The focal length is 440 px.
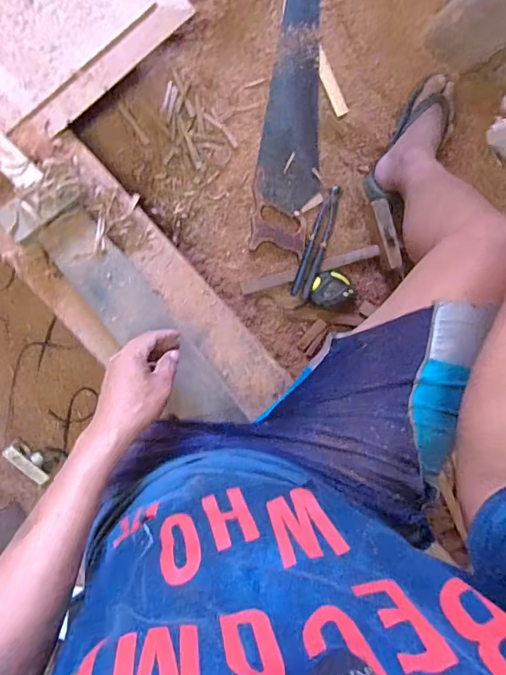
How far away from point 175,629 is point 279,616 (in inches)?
2.66

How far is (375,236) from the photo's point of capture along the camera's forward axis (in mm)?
830

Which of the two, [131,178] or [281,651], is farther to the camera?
[131,178]

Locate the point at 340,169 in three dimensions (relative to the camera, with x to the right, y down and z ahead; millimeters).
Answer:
(167, -320, 831)

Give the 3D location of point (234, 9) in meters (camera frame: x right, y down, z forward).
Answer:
(-0.032, -0.563, 0.750)

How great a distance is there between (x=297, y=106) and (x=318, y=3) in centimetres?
17.6

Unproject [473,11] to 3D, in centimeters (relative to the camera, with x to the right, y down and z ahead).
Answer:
(39.6, -58.4, 78.2)

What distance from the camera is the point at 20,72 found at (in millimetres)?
634

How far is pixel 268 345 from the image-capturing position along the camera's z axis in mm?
874

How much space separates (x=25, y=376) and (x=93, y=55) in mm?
1035

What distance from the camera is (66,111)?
0.640 metres

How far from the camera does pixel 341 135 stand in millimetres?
819

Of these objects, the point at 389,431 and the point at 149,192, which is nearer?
the point at 389,431

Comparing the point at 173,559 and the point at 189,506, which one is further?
the point at 189,506

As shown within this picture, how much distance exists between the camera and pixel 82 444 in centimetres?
45.2

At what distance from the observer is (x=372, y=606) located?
0.921 feet

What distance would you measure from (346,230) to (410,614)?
2.279ft

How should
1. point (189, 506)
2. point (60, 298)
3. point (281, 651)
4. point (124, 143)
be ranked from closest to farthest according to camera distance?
point (281, 651) < point (189, 506) < point (60, 298) < point (124, 143)

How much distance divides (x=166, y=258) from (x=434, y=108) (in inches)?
21.83

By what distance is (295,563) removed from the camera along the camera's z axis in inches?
13.32

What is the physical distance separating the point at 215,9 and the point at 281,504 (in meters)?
0.794

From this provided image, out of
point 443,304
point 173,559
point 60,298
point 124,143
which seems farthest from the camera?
point 124,143

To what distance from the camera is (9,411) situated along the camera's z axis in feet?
4.536
